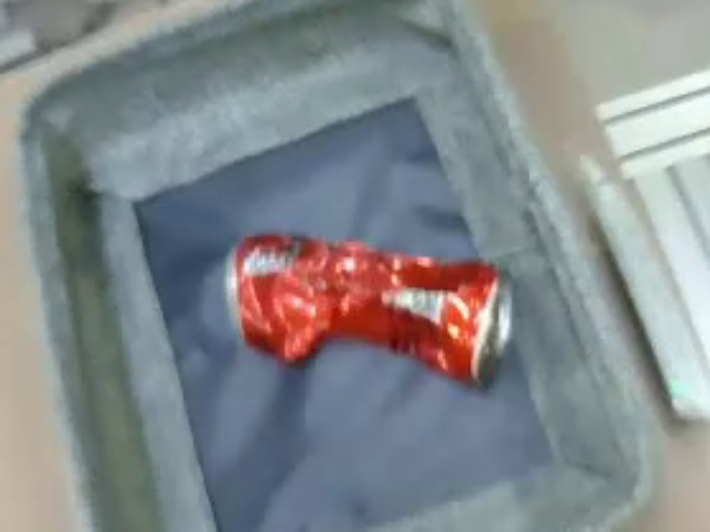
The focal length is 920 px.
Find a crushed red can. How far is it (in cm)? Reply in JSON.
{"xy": [301, 291], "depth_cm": 40.3}
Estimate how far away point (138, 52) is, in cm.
41.9
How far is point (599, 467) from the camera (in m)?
0.376
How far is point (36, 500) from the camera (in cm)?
45.0
